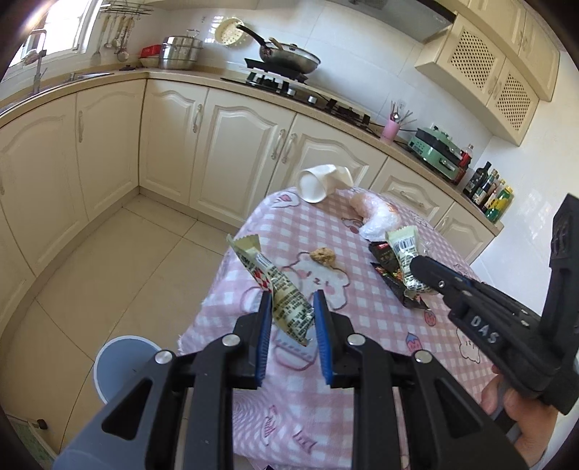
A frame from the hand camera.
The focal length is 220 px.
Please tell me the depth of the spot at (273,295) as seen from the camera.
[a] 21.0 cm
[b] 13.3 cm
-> b
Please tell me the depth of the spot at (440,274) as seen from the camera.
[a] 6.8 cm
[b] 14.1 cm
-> b
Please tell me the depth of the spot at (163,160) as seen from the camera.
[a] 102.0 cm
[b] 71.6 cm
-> a
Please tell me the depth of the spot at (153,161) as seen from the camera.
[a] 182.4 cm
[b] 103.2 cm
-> b
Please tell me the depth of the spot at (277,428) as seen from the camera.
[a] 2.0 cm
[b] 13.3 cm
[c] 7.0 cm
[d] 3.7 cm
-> b
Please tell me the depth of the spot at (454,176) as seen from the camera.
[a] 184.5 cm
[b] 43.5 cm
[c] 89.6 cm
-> c
